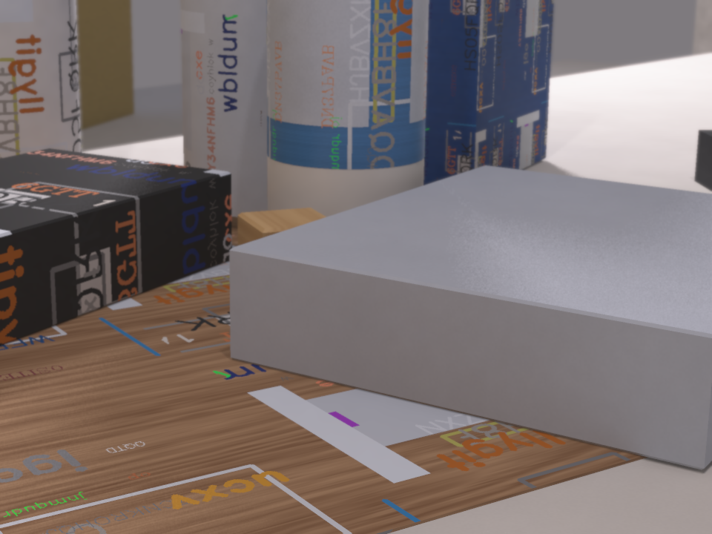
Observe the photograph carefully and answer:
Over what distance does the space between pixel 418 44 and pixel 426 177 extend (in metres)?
0.171

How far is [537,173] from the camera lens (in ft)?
1.651

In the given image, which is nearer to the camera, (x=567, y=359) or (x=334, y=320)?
(x=567, y=359)

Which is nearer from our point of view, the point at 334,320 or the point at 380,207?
the point at 334,320

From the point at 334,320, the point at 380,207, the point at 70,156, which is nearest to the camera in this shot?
the point at 334,320

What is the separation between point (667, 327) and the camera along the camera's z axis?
0.319 meters

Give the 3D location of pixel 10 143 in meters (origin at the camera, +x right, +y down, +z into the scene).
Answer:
(-0.157, -0.056, 0.602)

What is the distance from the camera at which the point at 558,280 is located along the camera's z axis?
357mm

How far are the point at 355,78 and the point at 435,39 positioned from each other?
16.9 cm

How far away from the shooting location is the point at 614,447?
0.333 m

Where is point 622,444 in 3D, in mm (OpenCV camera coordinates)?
(67, 44, 332)

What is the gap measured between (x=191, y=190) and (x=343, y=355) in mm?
131

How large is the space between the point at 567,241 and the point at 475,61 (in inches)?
9.44

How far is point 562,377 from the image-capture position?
337 mm

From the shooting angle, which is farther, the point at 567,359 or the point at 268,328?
the point at 268,328

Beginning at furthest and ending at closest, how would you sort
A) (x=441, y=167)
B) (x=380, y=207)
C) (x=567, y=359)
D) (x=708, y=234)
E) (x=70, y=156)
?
(x=441, y=167)
(x=70, y=156)
(x=380, y=207)
(x=708, y=234)
(x=567, y=359)

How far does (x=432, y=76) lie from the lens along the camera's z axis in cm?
63.4

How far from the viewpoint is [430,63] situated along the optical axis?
633mm

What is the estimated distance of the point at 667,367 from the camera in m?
0.321

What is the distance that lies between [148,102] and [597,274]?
5.643 meters

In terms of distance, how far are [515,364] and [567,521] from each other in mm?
58

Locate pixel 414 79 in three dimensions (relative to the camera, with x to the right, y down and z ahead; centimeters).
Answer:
(2.1, -6.8, 48.3)

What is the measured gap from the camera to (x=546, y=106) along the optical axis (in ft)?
2.349
